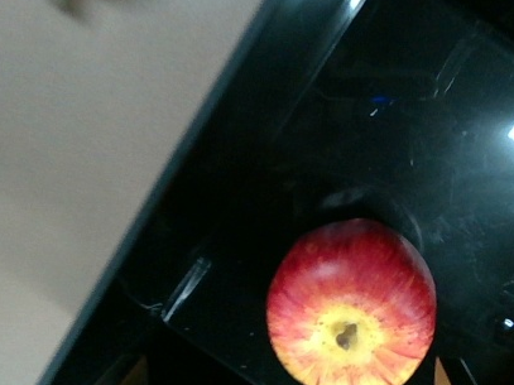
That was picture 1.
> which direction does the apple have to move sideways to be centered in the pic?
Left.
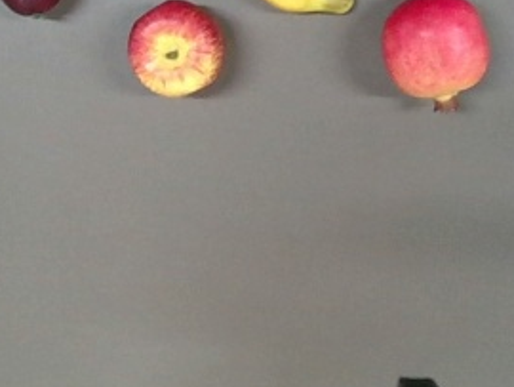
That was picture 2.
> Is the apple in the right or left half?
Left.
